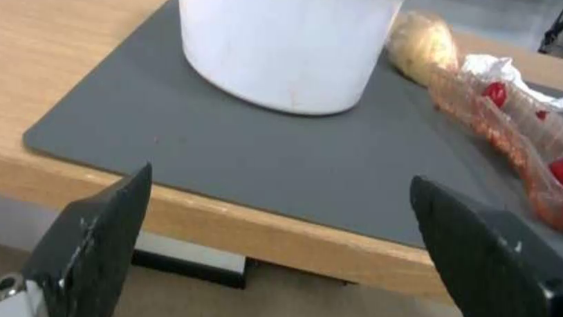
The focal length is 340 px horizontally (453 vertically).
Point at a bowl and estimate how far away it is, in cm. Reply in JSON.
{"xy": [289, 25], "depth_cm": 25.1}
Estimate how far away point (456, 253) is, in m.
0.102
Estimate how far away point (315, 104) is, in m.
0.293
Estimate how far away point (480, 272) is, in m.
0.093
